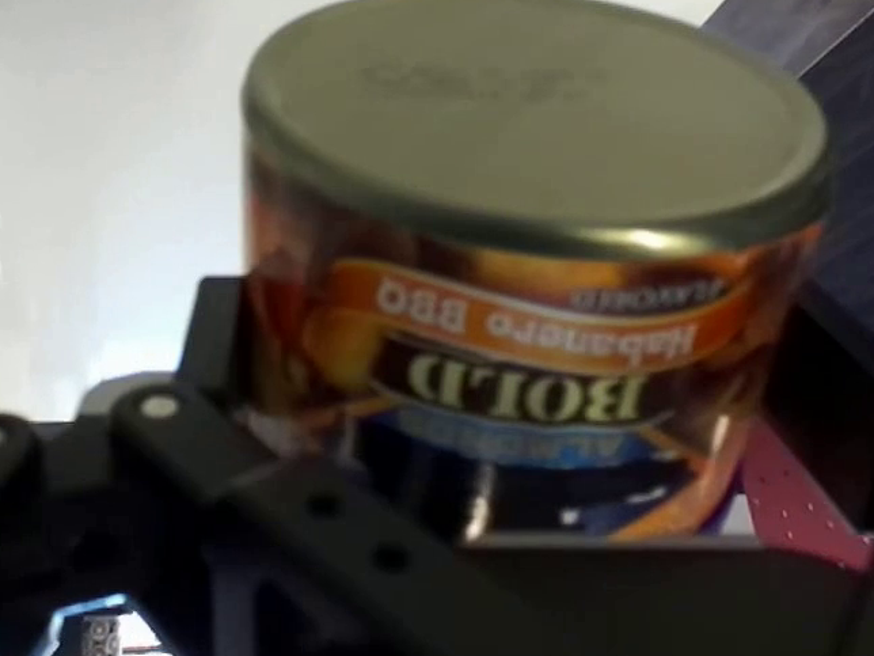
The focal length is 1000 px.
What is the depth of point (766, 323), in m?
0.117
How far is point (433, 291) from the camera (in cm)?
10.7
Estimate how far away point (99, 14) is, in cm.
31.3
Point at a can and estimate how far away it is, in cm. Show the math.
Position in the image: (540, 166)
Edges: (249, 264), (804, 264)
Size in the image = 804 - 249 = 555 px
Physical size: about 6.6 cm
Distance = focal length * physical size / size in the image = 1000 * 6.6 / 555 = 11.9 cm
